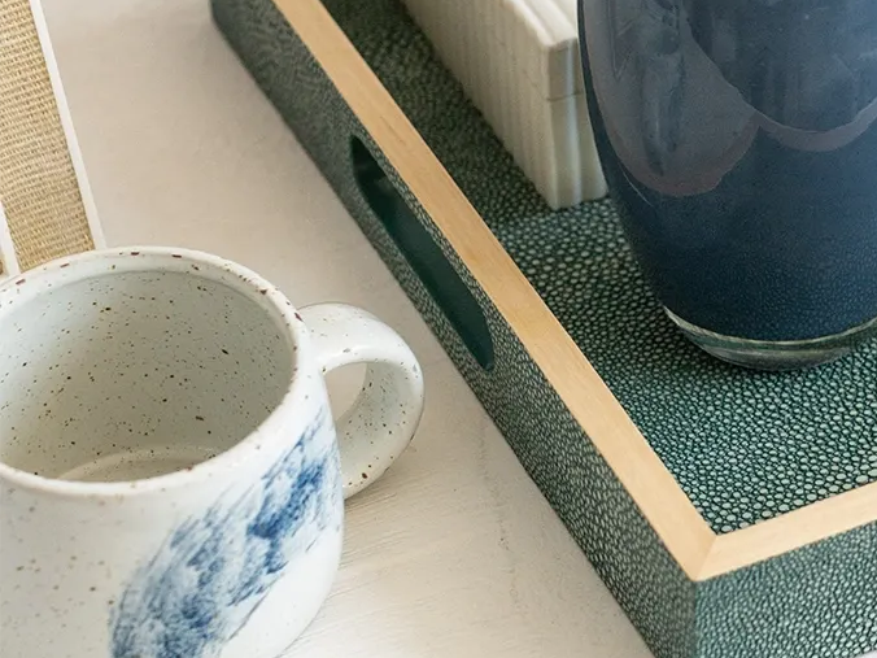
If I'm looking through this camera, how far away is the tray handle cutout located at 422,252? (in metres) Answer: 0.925 m
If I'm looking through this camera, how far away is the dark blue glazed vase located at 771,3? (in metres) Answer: 0.813 m
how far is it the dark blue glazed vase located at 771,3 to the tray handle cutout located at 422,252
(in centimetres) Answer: 15.2 cm
